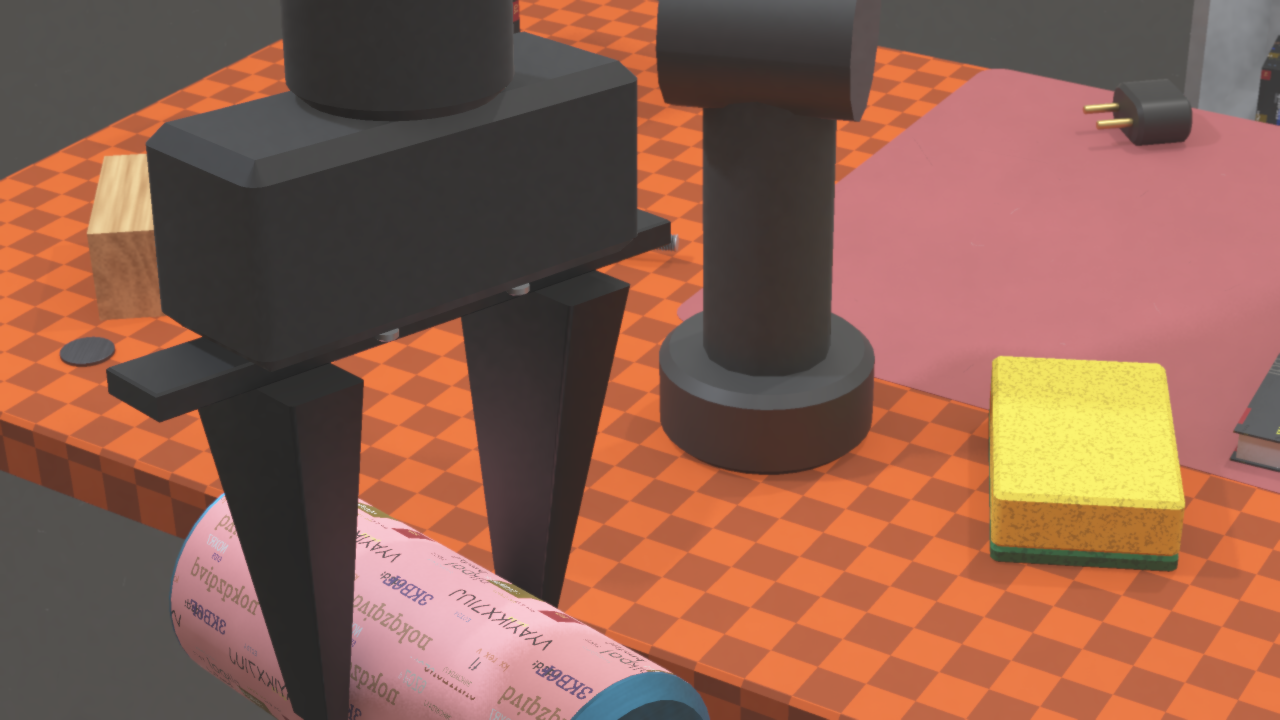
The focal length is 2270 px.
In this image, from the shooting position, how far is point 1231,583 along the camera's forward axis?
0.792 metres

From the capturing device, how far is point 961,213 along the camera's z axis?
1050 mm

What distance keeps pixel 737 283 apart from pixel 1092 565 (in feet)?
0.535

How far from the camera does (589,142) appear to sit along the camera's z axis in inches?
18.29

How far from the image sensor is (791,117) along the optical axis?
2.629ft

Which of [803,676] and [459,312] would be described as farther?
[803,676]

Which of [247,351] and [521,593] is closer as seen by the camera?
[247,351]

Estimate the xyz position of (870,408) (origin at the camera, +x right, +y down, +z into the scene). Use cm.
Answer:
(8.8, 1.9, 87.3)

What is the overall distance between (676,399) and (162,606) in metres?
1.138

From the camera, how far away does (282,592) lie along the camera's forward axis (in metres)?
0.468

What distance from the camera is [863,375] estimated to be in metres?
0.858

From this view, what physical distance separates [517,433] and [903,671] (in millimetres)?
289

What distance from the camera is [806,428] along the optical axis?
84.6 cm

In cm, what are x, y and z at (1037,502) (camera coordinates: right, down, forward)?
(13.8, 4.9, 79.0)

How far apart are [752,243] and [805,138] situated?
0.044m

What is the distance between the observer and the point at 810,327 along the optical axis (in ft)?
2.781

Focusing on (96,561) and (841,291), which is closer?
(841,291)
